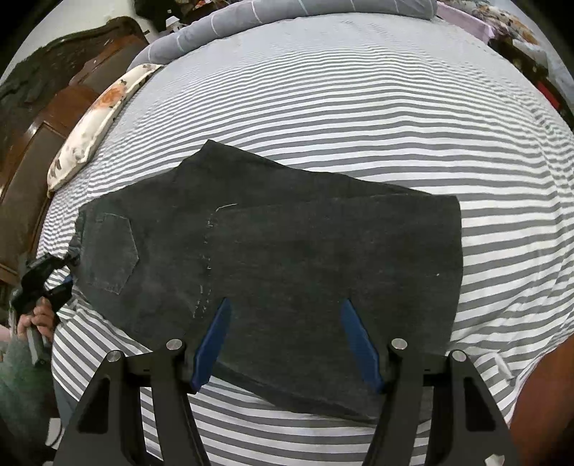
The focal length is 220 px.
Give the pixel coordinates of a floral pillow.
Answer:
(96, 121)

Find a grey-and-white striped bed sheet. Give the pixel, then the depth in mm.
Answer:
[358, 107], 229 mm

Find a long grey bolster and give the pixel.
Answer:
[287, 14]

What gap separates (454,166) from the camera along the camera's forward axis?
0.17m

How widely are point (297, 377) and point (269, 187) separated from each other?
17.0cm

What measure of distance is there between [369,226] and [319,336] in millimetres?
97

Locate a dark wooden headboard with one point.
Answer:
[43, 118]

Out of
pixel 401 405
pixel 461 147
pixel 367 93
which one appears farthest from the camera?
pixel 367 93

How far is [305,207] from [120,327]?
0.28 metres

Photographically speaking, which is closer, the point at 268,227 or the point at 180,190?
the point at 268,227

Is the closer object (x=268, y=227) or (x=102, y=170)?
(x=268, y=227)

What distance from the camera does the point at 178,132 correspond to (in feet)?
1.02

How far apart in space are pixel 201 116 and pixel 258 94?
0.339ft

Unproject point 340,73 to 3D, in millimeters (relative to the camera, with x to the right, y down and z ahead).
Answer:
(91, -275, 270)

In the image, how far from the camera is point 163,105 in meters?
0.40

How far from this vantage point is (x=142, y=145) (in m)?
0.34

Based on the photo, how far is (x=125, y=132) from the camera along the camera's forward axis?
419 mm

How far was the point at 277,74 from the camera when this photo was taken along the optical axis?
309 mm

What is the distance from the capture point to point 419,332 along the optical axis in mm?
142

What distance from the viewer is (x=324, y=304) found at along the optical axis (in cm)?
16.9

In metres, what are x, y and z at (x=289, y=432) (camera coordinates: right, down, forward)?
(0.004, 0.158, 0.135)
